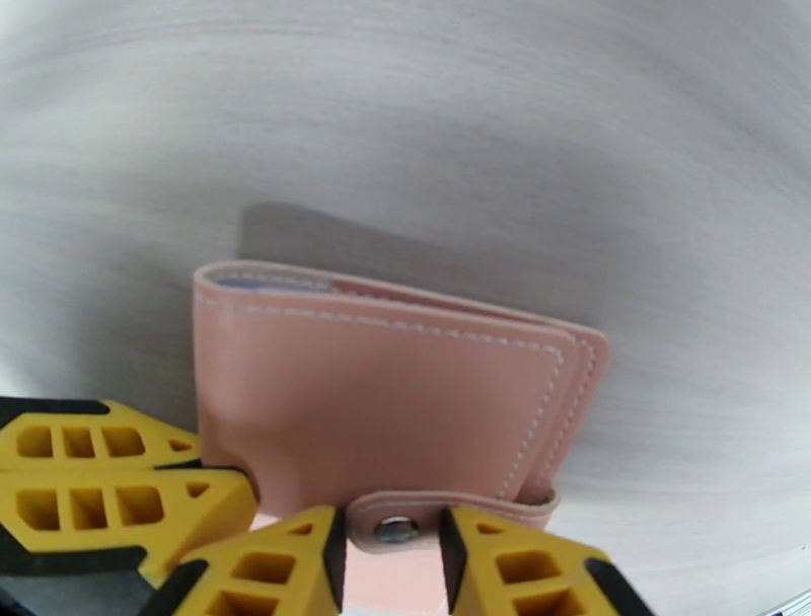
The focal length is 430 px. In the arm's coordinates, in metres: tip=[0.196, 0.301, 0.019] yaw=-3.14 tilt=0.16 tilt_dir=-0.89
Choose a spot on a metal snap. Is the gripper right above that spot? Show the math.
Metal snap: at (398, 529)
Spot straight below the gripper: (414, 526)
Error right in the image ≈ -0.002 m
Error up in the image ≈ 0.004 m
Image right, in the arm's axes = (cos(yaw), sin(yaw)) = (cos(-3.14), sin(-3.14)) = (-1.000, -0.002)
Image up, in the arm's axes = (-sin(yaw), cos(yaw)) = (0.002, -1.000)
Move = error right × image right + error up × image up = -0.002 × (-1.000, -0.002) + 0.004 × (0.002, -1.000) = (0.002, -0.004) m
New position = tip + move = (0.196, 0.301) + (0.002, -0.004) = (0.198, 0.297) m
Distance to move = √(0.002² + (-0.004)²) = 0.004 m
Lined up (within 0.02 m)? 0.004 < 0.02, so yes
